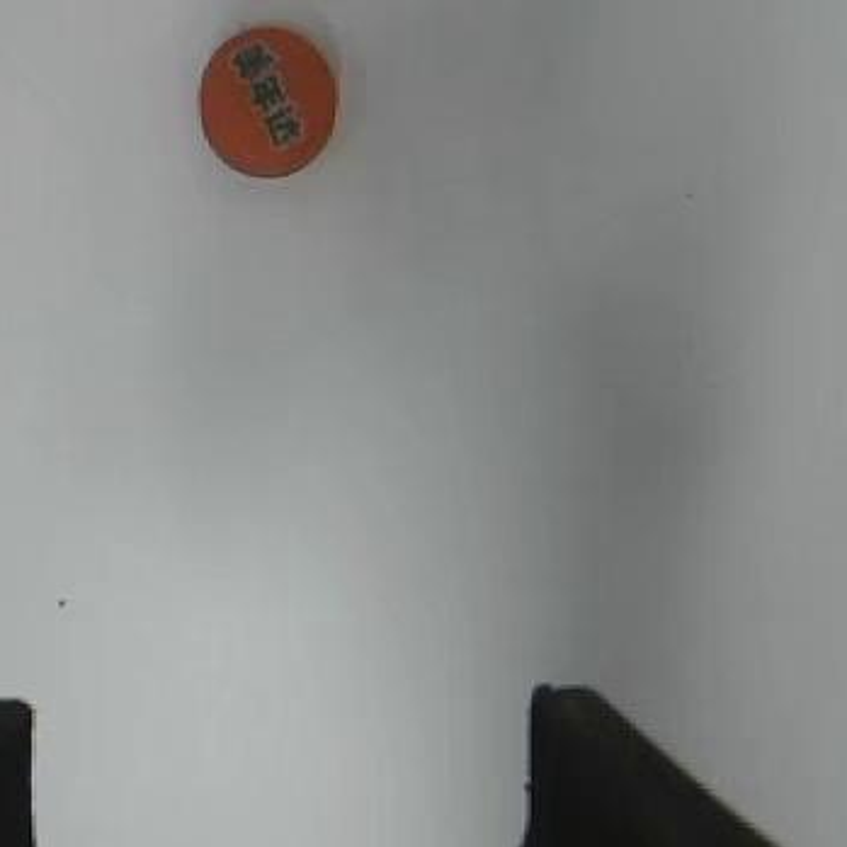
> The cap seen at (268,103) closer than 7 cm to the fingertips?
No.
